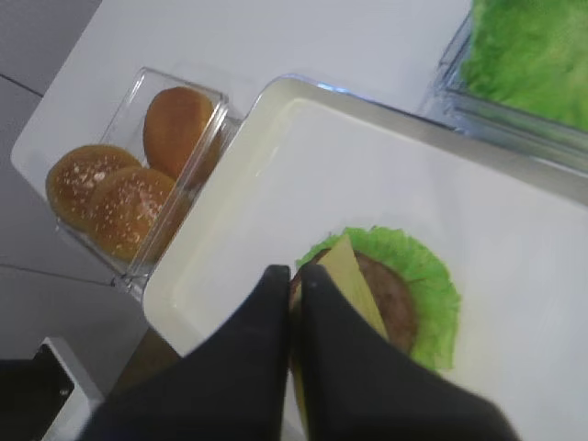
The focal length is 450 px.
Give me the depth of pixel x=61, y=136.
61.2 cm

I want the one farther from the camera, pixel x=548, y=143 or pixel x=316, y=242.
pixel x=316, y=242

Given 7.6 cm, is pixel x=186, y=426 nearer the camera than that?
yes

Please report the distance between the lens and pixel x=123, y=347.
153.1 cm

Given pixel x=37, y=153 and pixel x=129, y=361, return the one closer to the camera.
pixel x=37, y=153

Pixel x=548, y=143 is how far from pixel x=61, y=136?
58.4 cm

